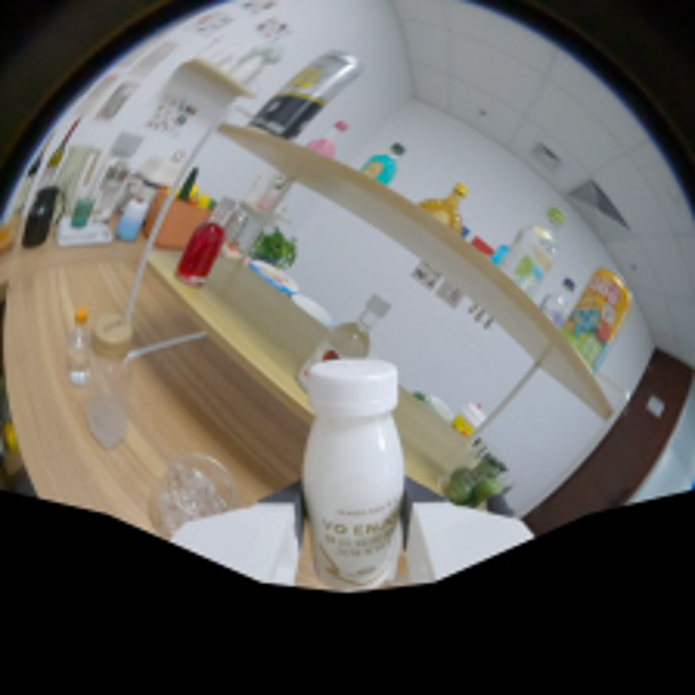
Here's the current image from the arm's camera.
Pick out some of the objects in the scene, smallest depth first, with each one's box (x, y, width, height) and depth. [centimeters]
- clear glass bottle: [500, 208, 65, 90]; 16.2 cm
- wooden shelf: [220, 124, 391, 295]; 19.0 cm
- clear glass bowl: [149, 453, 87, 87]; 19.2 cm
- clear glass bottle: [298, 295, 93, 96]; 21.2 cm
- red bottle: [177, 205, 56, 80]; 22.9 cm
- clear glass bottle: [540, 279, 34, 47]; 24.4 cm
- yellow bottle: [419, 183, 50, 50]; 26.7 cm
- wooden shelf: [149, 251, 316, 239]; 27.0 cm
- clear glass bottle: [360, 143, 46, 43]; 27.0 cm
- clear glass bottle: [307, 121, 41, 37]; 28.3 cm
- clear glass bottle: [242, 171, 50, 43]; 129.4 cm
- green potted plant: [251, 226, 47, 44]; 136.6 cm

